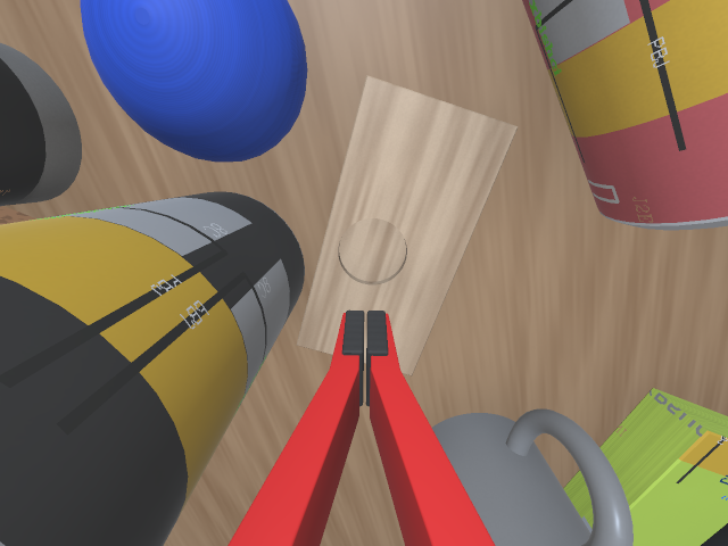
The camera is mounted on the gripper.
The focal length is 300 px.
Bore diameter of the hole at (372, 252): 3.0 centimetres
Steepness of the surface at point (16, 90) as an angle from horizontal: 90°
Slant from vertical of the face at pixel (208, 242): 0°
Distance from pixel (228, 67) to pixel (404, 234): 8.1 centimetres
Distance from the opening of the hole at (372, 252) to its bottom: 0.4 centimetres
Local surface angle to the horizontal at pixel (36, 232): 90°
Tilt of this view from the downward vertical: 19°
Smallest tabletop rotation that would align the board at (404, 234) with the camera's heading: 13°
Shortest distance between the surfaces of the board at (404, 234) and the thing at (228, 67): 2.0 centimetres
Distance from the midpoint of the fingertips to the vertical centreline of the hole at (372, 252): 2.3 centimetres
